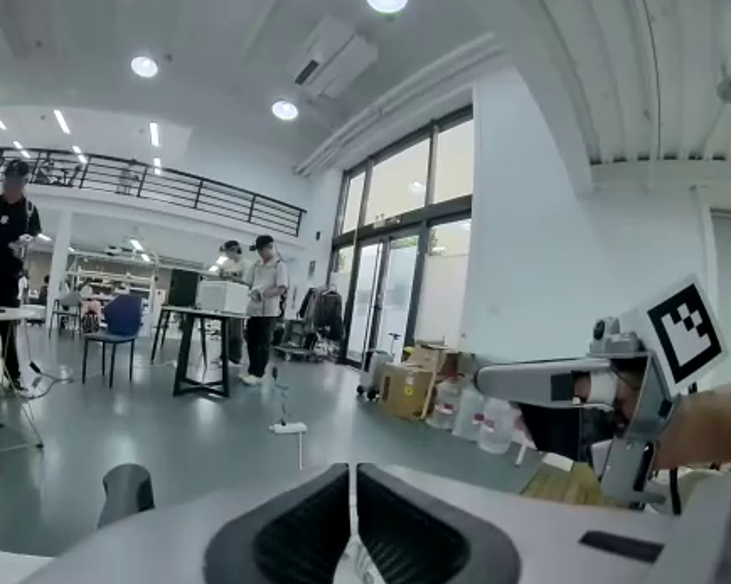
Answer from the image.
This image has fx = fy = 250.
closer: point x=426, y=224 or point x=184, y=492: Point x=184, y=492
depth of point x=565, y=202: 210 cm
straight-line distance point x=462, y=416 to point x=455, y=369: 57 cm
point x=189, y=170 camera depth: 470 cm
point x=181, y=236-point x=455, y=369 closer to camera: Point x=455, y=369
